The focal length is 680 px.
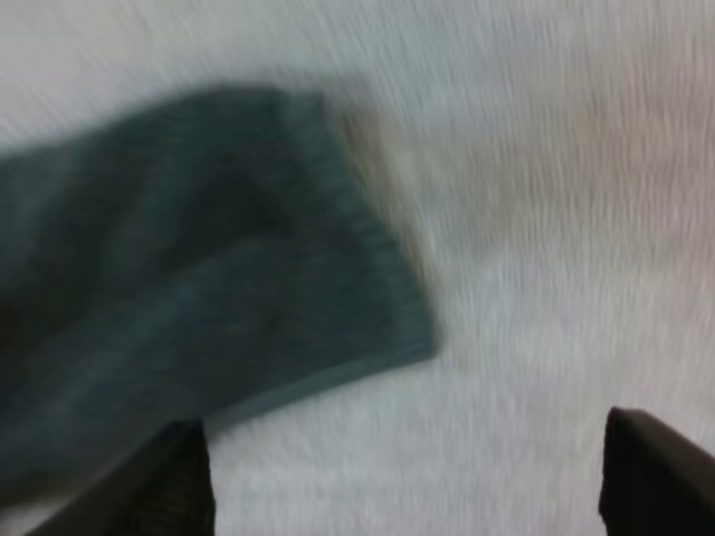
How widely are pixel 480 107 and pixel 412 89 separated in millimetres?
24

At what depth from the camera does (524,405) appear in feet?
0.763

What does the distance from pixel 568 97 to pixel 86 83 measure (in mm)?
188

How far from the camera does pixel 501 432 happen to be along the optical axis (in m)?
0.237

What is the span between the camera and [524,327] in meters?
0.229

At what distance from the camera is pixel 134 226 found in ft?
0.908

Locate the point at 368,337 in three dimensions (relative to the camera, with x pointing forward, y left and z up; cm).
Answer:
(24.9, -0.1, -2.2)

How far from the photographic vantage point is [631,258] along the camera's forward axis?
21.5 centimetres

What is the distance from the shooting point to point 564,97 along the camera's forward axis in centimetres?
21.5

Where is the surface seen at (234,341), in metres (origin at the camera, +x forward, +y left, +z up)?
(0.270, 0.052, -0.025)

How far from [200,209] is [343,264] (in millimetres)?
63

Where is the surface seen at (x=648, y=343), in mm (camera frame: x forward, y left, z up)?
(216, -89, -21)

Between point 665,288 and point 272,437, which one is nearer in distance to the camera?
point 665,288

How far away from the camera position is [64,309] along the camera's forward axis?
29.2cm

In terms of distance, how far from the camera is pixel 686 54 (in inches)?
7.97

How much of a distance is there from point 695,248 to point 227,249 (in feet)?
0.538

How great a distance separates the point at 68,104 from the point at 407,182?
0.149 metres

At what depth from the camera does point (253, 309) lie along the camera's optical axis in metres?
0.265

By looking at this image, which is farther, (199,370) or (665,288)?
(199,370)

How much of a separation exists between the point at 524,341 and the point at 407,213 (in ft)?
0.194
